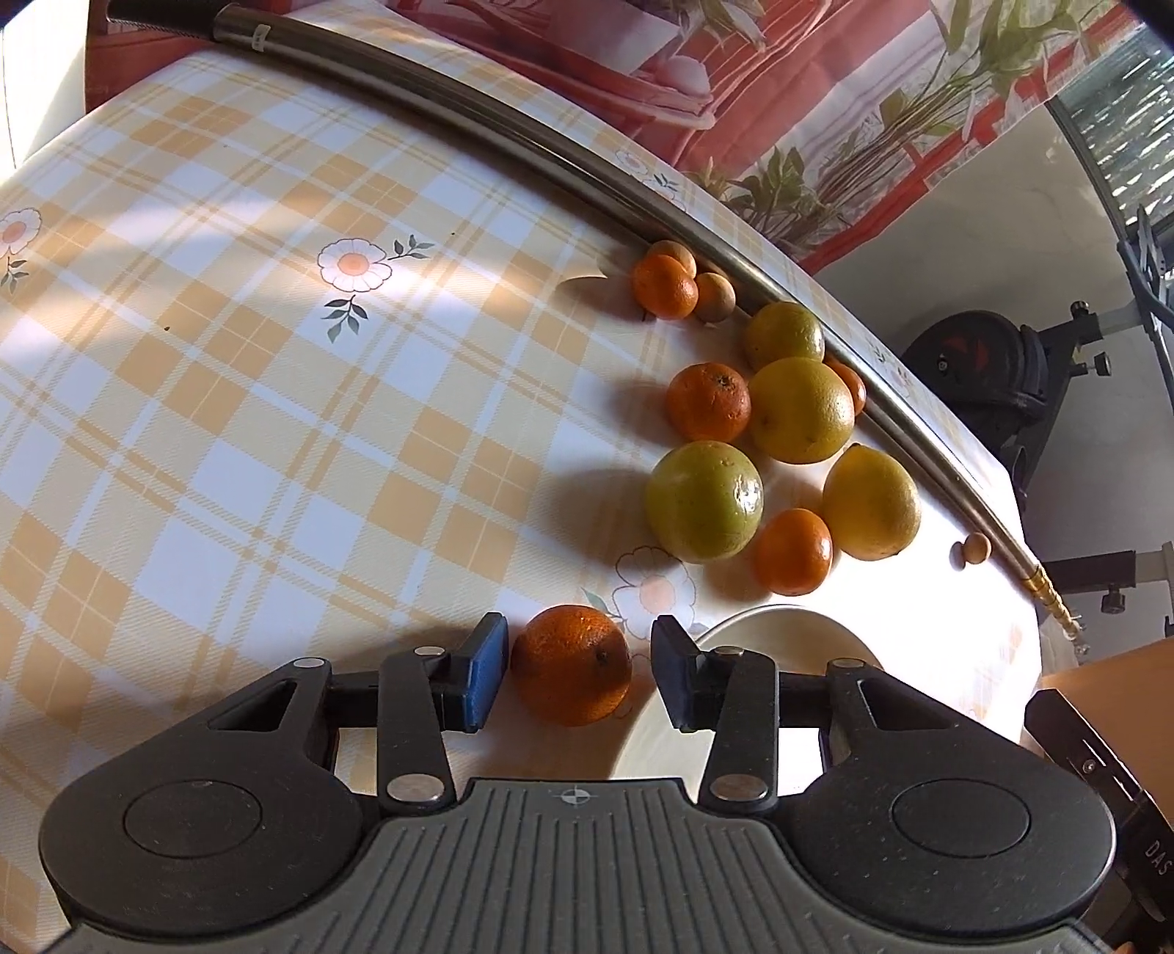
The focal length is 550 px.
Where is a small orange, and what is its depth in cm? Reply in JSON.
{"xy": [706, 398], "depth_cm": 22.8}
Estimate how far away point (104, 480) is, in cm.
12.1
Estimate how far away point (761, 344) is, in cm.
28.0
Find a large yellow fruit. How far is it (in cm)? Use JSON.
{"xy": [800, 405], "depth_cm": 23.8}
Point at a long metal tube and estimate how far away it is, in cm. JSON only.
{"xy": [340, 57], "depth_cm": 21.4}
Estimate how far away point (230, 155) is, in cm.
17.9
